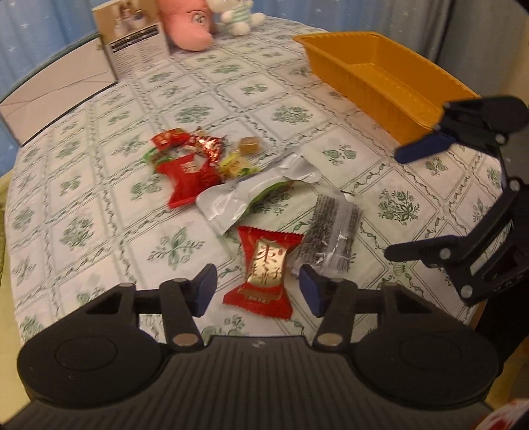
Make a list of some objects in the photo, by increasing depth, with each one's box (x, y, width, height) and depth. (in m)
- red candy packet: [223, 226, 80, 94], 0.169 m
- clear plastic snack packet: [292, 190, 70, 88], 0.187 m
- red candy packet: [156, 154, 65, 55], 0.229 m
- yellow wrapped candy: [219, 152, 41, 27], 0.250 m
- yellow wrapped candy: [238, 137, 24, 18], 0.261 m
- red candy packet: [183, 131, 41, 36], 0.267 m
- red candy packet: [151, 128, 40, 23], 0.273 m
- orange plastic tray: [293, 32, 185, 113], 0.349 m
- cardboard box: [92, 0, 77, 78], 0.379 m
- pink plush toy: [157, 0, 59, 51], 0.425 m
- white plush toy: [207, 0, 58, 36], 0.453 m

